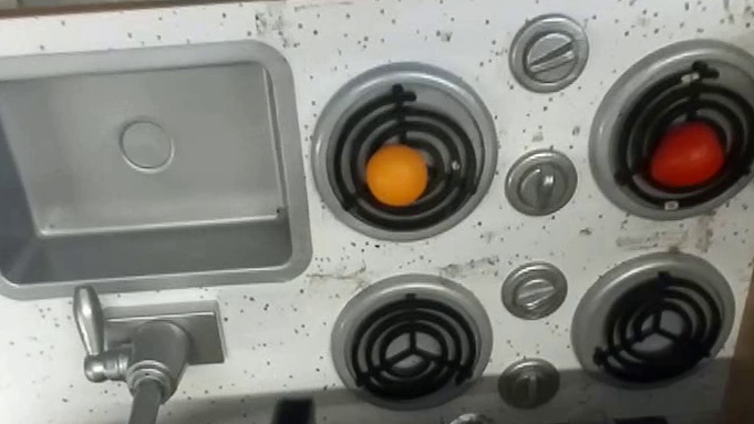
Query: How far does the camera sit from the drain? Round it. Spell it out. Not visible? Then just say missing.
Result: sixty-five centimetres
Query: Could a parallel gripper set to 5 centimetres close around the stove at (414, 345)? Return a boolean. Not visible? Then just say missing.
Result: false
